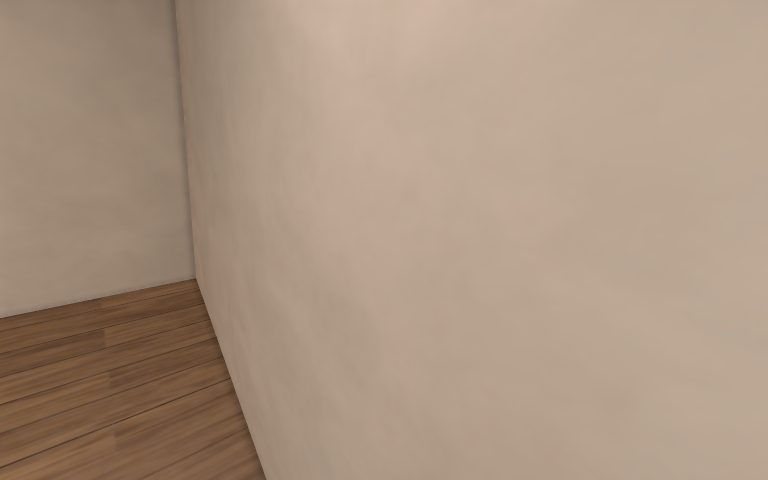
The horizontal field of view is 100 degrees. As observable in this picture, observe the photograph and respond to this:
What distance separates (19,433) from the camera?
1414 millimetres

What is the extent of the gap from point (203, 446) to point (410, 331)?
1630 mm

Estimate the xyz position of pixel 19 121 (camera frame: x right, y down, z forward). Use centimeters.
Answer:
(-152.0, -49.4, 135.8)

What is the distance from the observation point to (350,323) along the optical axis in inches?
25.02

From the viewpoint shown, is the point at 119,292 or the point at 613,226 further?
the point at 119,292

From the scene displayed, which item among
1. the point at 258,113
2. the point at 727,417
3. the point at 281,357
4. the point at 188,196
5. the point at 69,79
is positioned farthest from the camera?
the point at 188,196

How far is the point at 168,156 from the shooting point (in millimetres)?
1756

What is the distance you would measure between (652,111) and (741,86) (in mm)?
43

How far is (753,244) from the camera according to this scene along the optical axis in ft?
0.672

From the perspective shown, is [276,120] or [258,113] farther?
[258,113]

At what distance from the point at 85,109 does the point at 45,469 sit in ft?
5.040

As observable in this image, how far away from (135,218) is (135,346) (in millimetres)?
723

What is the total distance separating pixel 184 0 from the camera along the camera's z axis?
4.168 ft

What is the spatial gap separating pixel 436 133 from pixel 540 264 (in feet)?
0.626

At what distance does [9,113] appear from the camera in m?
1.329

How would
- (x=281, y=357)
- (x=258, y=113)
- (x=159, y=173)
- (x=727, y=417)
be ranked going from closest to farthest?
(x=727, y=417) → (x=258, y=113) → (x=281, y=357) → (x=159, y=173)

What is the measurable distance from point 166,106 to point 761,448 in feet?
6.858

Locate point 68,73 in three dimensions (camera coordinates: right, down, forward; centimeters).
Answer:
(-131.3, -69.3, 135.5)

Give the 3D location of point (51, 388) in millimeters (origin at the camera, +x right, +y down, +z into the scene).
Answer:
(-1607, 718, 1575)

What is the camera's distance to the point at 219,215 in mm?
1398

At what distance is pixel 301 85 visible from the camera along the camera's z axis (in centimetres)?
63.6

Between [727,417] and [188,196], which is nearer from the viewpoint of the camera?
[727,417]

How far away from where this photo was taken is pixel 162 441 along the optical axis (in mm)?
1527
